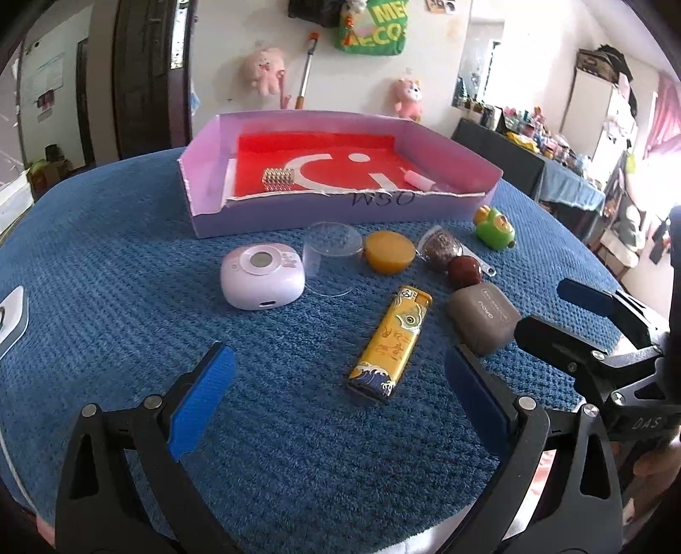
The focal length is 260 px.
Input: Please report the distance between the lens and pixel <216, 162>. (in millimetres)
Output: 307
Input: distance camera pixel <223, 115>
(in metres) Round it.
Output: 0.30
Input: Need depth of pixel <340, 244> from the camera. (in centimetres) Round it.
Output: 16
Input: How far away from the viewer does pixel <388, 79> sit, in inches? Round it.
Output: 42
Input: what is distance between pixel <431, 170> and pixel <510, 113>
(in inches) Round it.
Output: 65
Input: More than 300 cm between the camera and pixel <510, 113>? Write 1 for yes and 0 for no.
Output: 0
